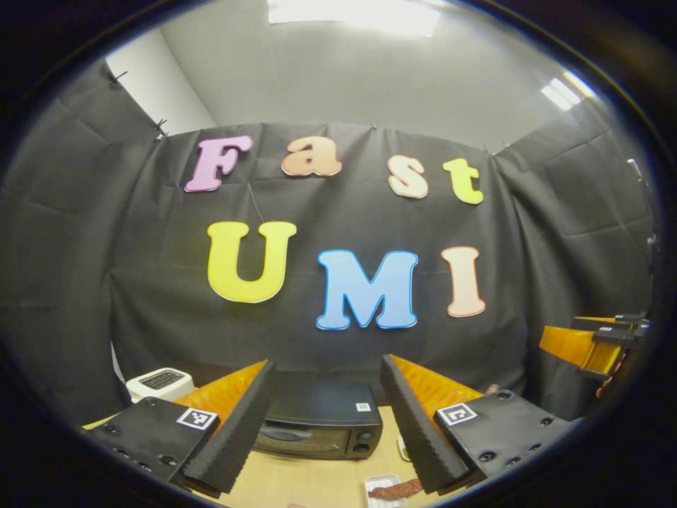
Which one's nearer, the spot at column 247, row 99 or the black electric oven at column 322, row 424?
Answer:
the black electric oven at column 322, row 424
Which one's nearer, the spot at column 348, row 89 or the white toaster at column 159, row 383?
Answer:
the white toaster at column 159, row 383
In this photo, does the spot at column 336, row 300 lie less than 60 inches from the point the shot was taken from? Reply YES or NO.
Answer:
YES
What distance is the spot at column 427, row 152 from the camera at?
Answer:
~96.7 centimetres
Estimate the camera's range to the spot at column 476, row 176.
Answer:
~95.5 centimetres
